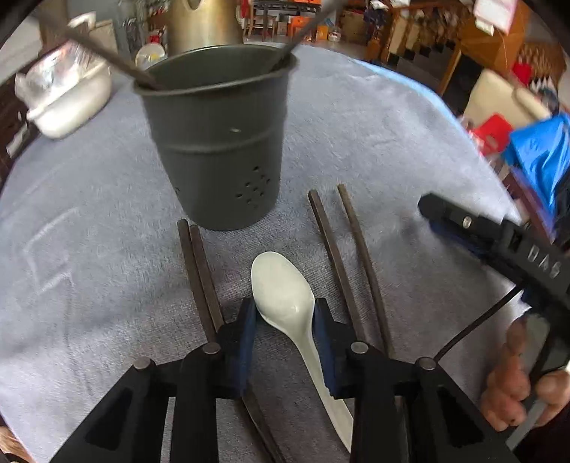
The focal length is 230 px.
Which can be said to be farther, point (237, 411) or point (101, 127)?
point (101, 127)

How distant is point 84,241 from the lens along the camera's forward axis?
0.141 meters

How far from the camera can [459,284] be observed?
0.495ft

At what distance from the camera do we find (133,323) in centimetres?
11.6

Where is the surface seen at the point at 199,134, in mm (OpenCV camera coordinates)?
(-37, -43, 89)

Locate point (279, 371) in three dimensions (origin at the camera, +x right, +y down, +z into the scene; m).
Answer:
(-0.003, 0.079, 0.113)

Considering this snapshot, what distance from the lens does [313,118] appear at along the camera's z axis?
243 mm

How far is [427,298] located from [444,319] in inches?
0.93

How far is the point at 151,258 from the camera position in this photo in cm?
14.1

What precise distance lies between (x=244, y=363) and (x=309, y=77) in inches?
15.45

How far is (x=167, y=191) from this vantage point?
0.173m

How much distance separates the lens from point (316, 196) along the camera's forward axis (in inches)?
6.86

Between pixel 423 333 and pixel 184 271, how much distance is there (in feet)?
0.559

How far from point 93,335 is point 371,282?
0.199 metres

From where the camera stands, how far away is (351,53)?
8.398 feet

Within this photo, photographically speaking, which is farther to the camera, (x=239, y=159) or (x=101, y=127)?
(x=101, y=127)

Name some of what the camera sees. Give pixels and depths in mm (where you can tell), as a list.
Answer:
- grey-blue towelling table cover (75, 250)
- white glossy ceramic soup spoon (284, 292): 121 mm

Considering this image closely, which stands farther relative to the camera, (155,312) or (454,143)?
(454,143)
